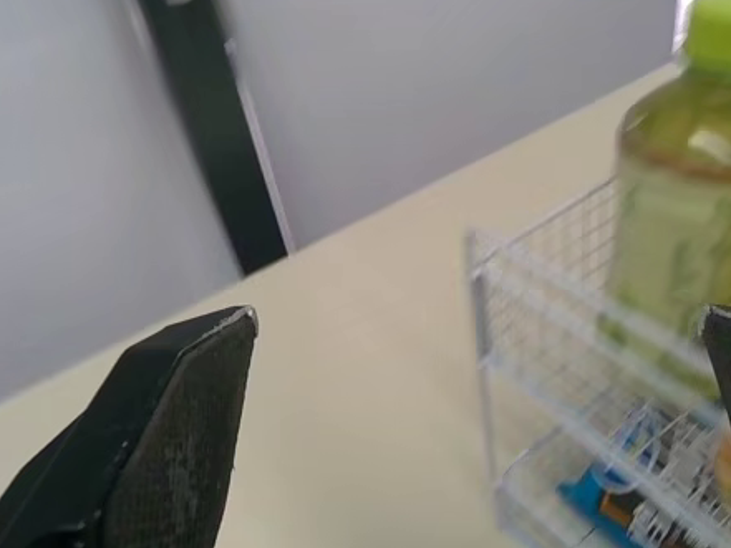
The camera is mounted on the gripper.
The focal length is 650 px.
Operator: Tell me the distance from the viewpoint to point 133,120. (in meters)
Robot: 0.664
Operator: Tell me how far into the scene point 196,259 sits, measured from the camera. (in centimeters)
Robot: 76.8
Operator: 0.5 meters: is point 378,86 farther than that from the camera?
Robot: yep
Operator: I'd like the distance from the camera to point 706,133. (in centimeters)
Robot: 19.6
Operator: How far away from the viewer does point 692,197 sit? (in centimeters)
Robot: 20.1
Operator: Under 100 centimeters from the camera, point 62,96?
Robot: yep
